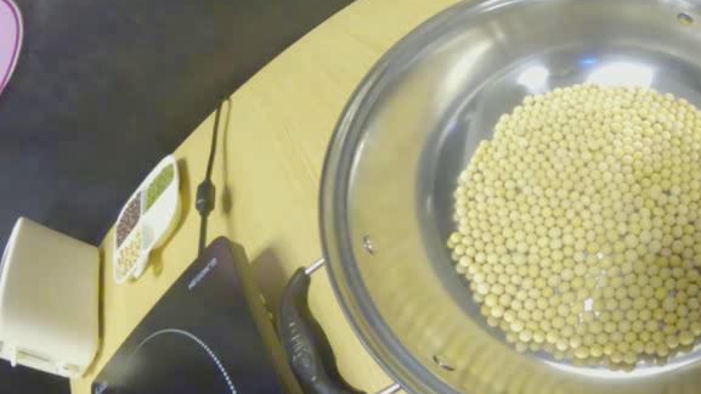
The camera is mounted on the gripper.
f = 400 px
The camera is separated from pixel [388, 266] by 185 mm.
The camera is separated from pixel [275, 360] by 189 mm.
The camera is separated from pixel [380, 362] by 136 mm.
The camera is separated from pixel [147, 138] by 511 mm.
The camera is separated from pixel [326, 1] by 481 mm.
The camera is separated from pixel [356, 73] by 381 mm.
